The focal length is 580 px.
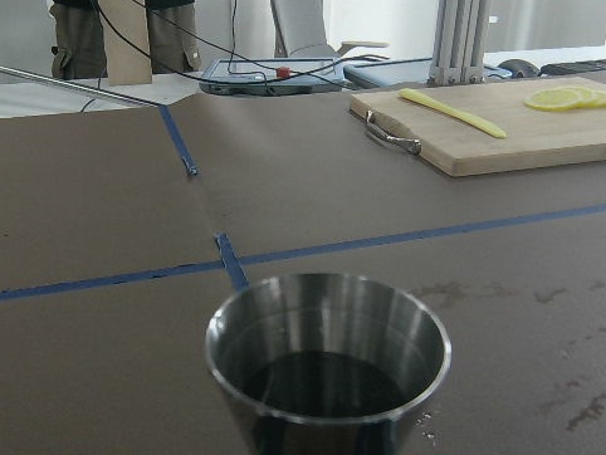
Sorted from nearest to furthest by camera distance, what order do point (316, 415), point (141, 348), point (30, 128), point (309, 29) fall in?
point (316, 415) < point (141, 348) < point (30, 128) < point (309, 29)

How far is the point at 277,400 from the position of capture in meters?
0.146

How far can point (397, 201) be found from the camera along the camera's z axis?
46.6 cm

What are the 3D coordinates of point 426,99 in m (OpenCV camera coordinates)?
(0.135, -0.140, 0.649)

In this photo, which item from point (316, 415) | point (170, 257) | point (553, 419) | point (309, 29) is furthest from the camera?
point (309, 29)

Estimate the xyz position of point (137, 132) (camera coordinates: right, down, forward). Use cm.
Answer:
(-17.7, -10.2, 62.0)

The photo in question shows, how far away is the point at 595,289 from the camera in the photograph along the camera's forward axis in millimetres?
355

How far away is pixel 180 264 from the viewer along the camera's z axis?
0.373m

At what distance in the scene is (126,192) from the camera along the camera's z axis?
0.475 m

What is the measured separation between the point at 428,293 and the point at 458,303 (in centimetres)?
1.8

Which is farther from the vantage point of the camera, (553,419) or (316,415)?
(553,419)

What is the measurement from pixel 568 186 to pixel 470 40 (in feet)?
1.147

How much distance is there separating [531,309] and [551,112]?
369mm

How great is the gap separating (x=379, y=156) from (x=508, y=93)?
9.70 inches

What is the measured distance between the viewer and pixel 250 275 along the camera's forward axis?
36.2cm

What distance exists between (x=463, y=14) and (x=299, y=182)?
0.406 m

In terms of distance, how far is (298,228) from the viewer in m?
0.421

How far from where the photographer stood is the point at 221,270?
1.206 ft

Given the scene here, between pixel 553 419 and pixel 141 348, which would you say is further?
pixel 141 348

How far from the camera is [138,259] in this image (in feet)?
1.243

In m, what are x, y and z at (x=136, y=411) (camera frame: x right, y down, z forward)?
(-0.074, 0.082, 0.257)
